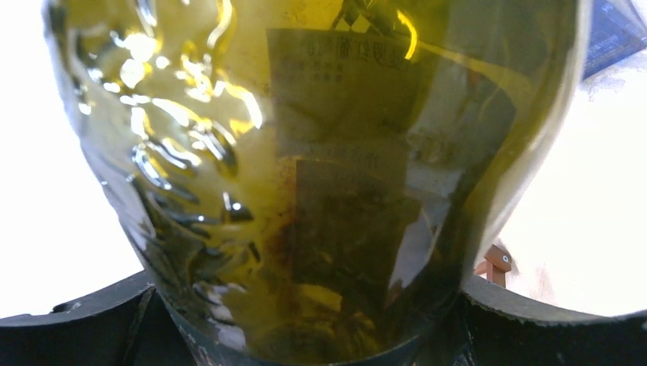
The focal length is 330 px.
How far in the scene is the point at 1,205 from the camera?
1.666 feet

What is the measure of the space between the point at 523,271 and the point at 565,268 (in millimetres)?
42

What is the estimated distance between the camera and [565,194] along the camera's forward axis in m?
0.324

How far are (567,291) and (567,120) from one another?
0.565 feet

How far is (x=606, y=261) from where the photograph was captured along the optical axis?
30.2cm

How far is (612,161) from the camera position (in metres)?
0.293

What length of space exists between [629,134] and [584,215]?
8.1cm

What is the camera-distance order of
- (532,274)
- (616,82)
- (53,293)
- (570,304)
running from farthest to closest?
(53,293) → (532,274) → (570,304) → (616,82)

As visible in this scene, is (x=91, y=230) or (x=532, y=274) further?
(x=91, y=230)

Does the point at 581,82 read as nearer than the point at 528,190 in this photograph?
Yes

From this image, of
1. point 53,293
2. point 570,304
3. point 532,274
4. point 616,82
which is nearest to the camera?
point 616,82

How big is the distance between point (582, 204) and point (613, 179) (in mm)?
33

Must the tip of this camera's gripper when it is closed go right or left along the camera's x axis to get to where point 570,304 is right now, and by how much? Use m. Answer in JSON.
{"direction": "right", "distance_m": 0.253}

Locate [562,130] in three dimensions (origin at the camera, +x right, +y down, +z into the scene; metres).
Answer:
(0.232, -0.055, 0.322)

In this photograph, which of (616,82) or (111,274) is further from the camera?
(111,274)

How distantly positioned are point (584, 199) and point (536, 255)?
7.6cm

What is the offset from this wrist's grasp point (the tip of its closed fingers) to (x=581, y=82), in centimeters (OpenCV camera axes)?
(24.7, -12.2, 15.8)

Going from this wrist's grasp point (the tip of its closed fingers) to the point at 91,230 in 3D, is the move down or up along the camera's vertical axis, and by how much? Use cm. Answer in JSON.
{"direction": "down", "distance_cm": 5.1}

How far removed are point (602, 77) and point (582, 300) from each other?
0.701 feet

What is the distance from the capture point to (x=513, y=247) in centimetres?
37.0

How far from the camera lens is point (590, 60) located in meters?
0.272

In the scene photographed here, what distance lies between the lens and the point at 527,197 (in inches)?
13.90

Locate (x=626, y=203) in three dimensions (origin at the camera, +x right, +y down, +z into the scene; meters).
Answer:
(0.265, 0.015, 0.288)

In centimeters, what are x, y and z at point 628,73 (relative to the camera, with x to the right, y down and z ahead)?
(25.9, -9.7, 28.0)

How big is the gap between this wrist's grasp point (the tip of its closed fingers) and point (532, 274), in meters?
0.318

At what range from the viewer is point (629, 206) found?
11.27 inches

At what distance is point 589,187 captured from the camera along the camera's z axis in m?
0.308
